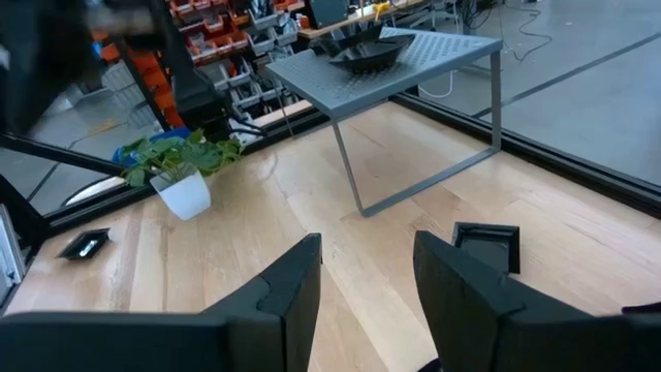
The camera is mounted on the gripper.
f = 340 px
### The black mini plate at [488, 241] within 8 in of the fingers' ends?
no

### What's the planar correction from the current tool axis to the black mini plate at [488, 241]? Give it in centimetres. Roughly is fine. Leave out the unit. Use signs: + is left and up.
[-15, -12]

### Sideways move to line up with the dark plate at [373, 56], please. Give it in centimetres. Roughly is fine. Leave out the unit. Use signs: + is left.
-4

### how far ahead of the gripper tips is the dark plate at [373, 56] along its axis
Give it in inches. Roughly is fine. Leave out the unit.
13

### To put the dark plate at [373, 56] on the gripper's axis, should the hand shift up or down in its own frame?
up

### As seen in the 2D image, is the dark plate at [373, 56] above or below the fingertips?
above

